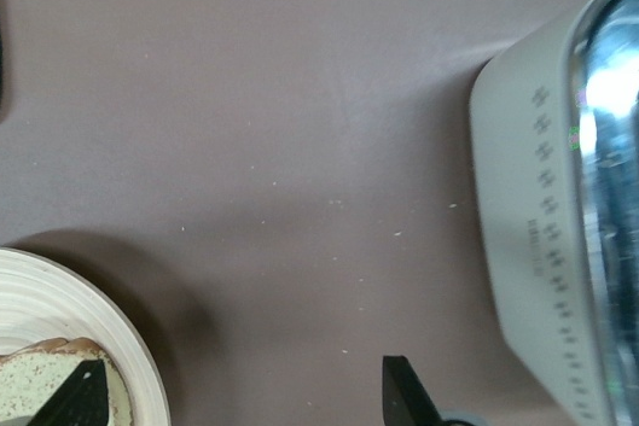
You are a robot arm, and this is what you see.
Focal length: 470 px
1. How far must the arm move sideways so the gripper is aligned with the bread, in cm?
left: 22.9
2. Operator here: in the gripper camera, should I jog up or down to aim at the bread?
down
